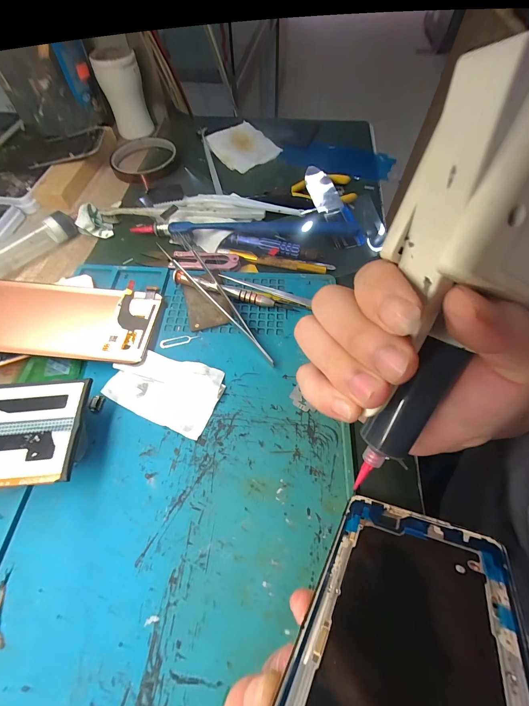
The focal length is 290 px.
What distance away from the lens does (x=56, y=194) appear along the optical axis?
0.321 meters

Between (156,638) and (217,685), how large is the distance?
3.7cm

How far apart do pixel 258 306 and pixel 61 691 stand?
255 millimetres

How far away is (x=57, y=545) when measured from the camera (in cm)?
17.2

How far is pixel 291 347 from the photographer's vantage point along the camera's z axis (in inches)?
9.23

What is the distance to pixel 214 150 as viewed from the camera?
0.376 metres

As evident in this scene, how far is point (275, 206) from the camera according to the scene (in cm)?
31.4

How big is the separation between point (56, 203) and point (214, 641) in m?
0.424

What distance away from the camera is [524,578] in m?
0.226

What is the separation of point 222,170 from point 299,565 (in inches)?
16.22

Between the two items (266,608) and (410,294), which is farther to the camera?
(266,608)

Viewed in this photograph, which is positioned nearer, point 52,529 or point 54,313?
point 52,529

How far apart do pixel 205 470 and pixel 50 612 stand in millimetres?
106

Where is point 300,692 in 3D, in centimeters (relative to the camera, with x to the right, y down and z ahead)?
(1.2, 11.3, 9.6)

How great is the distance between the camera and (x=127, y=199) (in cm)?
35.4

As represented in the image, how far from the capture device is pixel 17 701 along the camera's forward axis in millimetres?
139

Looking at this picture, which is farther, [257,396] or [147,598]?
[257,396]

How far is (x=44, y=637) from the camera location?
5.95 inches

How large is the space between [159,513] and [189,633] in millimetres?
61

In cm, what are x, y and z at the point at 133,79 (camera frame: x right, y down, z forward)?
(-16.6, -34.7, 36.3)

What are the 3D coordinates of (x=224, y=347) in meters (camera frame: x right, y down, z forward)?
(-0.033, -0.004, 0.237)

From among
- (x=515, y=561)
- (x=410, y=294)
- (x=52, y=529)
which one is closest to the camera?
(x=410, y=294)

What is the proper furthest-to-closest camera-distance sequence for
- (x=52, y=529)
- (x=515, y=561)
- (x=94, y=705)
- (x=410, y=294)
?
(x=515, y=561), (x=52, y=529), (x=94, y=705), (x=410, y=294)
